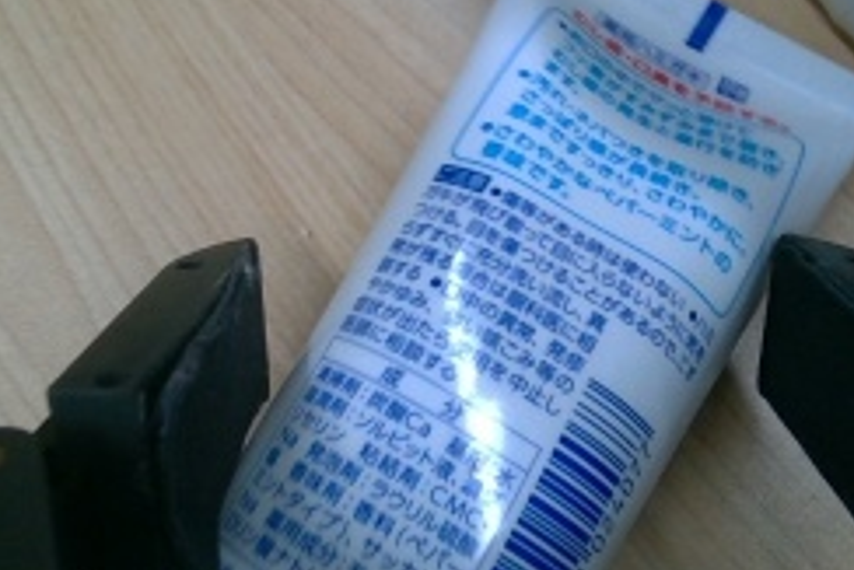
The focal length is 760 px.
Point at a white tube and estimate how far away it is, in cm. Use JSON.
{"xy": [649, 134], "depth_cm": 10.3}
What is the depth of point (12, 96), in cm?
12.3
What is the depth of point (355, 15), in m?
0.127
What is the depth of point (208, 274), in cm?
8.0
